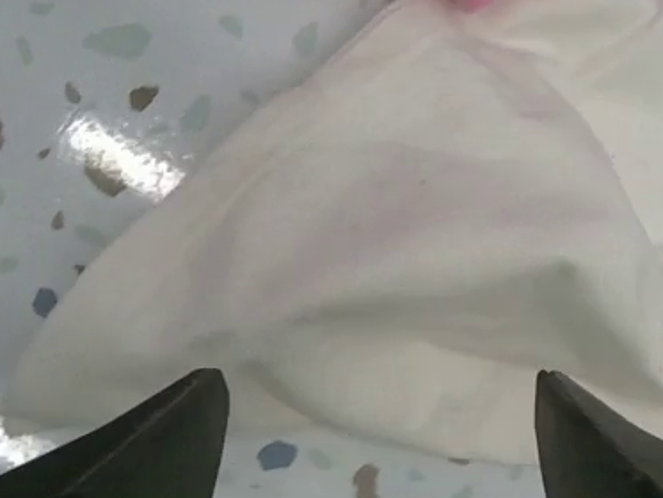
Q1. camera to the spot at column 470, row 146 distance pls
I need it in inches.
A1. 11.2 inches

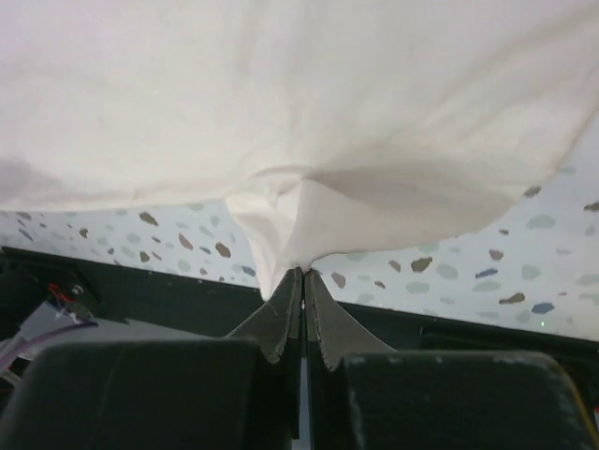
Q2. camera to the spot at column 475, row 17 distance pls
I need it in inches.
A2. 6.5 inches

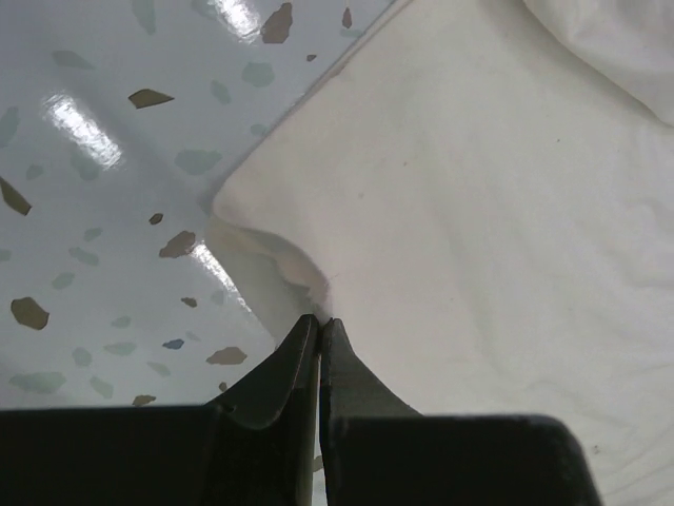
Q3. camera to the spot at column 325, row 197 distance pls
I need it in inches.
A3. 8.9 inches

